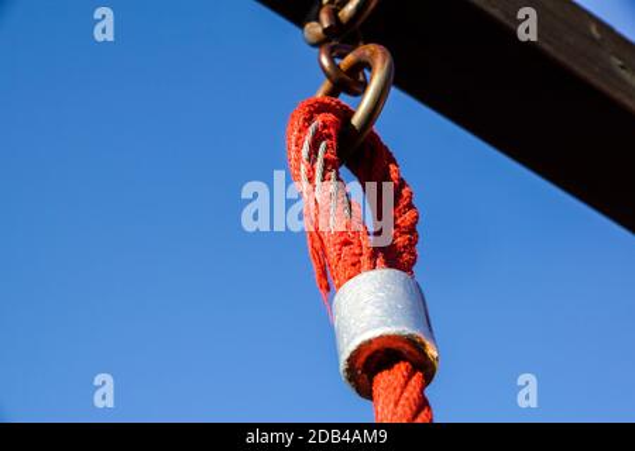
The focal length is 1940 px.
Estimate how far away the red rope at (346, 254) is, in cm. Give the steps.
Endpoints: (329, 96), (407, 422)
True span ≈ 10.2 cm
Apparent span = √((407 - 329)² + (422 - 96)²) = 335 px
Depth = focal length · true span / apparent span = 1940 · 10.2 / 335 = 59.1 cm
